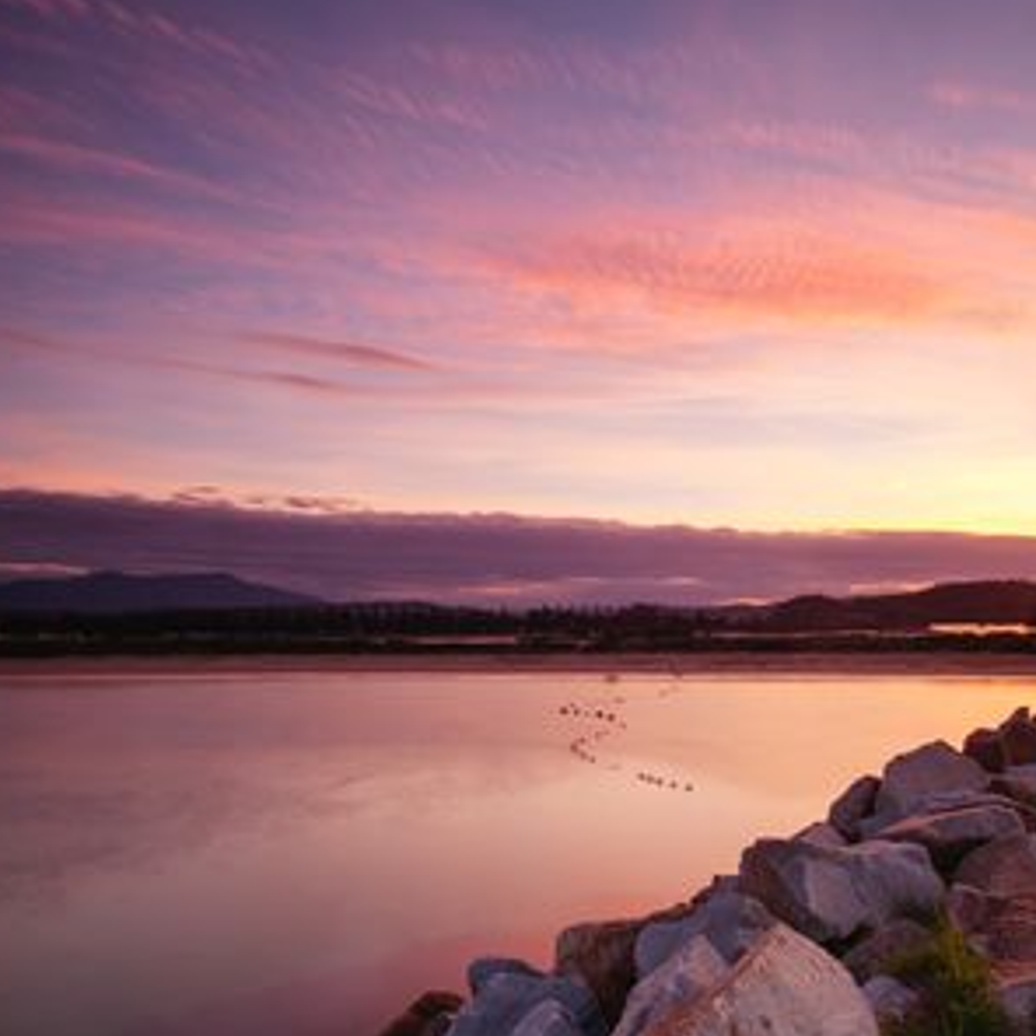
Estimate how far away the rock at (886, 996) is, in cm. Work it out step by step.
Edge pixels: (877, 975), (901, 1020)
True size ≈ 27.1 cm
Size in the image = √((901 - 877)² + (1020 - 975)²) = 51 px
Focal length ≈ 1090 px
Distance from the camera = focal length · true size / size in the image = 1090 · 27.1 / 51 = 579.2 cm
